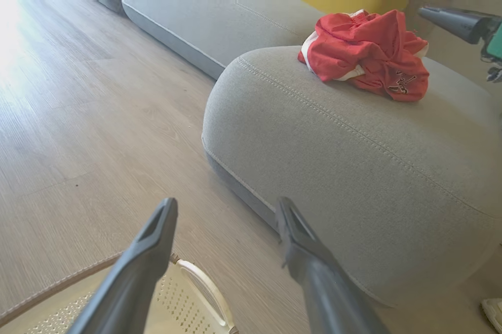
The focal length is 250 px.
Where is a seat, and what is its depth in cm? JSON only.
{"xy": [342, 177], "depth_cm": 39.9}
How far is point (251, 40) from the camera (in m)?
0.883
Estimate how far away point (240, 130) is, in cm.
50.3
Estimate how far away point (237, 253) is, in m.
0.561
